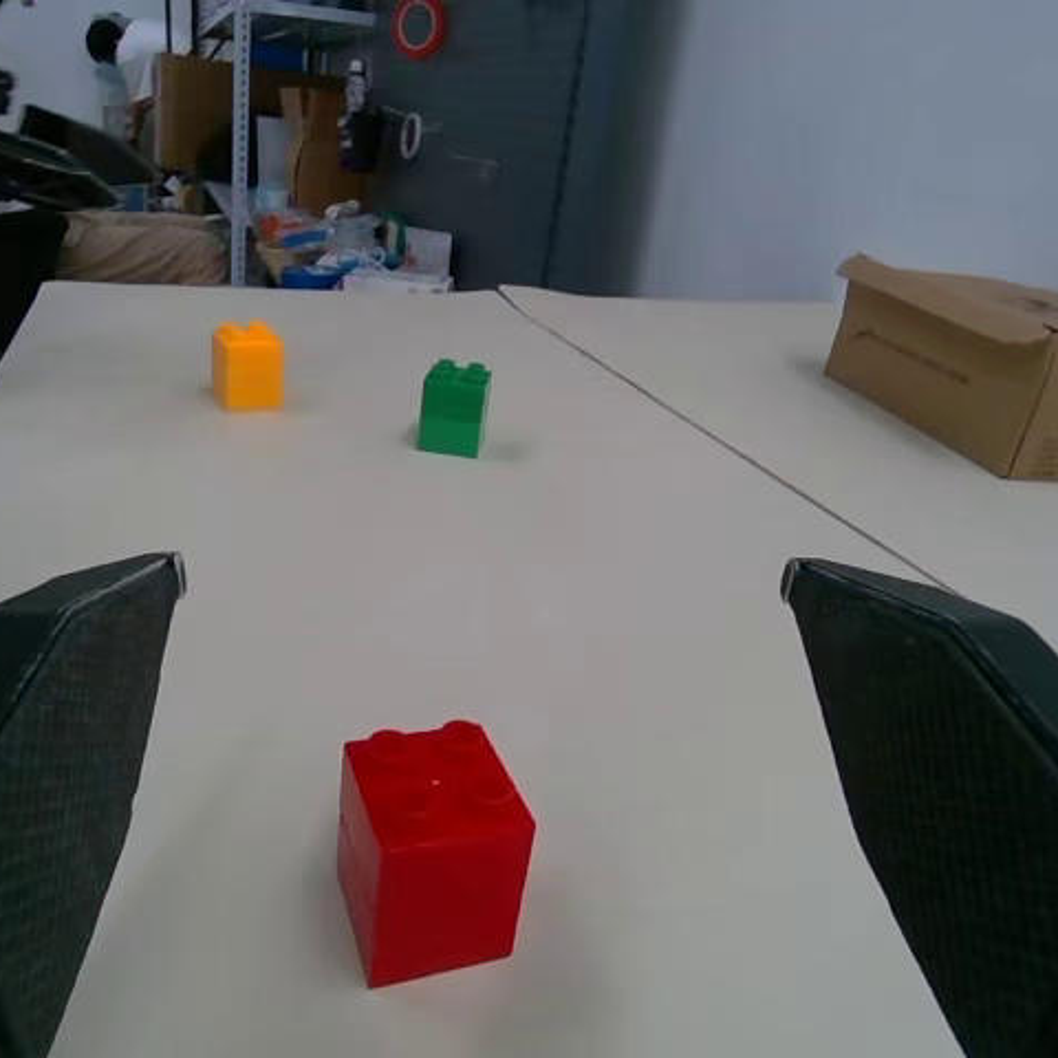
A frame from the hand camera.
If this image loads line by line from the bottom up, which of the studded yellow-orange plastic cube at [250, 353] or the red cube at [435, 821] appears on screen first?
the red cube
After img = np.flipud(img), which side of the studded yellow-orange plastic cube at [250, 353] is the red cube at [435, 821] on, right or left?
right
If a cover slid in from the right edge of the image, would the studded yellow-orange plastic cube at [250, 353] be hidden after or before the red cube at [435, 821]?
after
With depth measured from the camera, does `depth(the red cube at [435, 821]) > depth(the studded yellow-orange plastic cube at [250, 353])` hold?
no
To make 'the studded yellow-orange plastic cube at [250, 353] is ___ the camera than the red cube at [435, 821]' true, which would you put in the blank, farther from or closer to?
farther from
